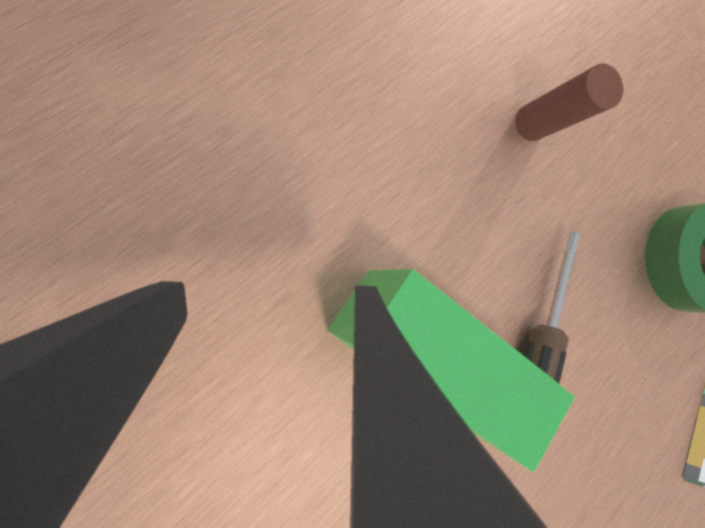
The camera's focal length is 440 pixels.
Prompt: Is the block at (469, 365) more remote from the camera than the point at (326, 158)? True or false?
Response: false

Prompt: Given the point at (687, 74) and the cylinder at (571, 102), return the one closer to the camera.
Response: the cylinder at (571, 102)

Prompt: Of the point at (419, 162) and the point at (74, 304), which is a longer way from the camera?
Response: the point at (419, 162)

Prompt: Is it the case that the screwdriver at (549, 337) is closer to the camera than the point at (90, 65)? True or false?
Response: false

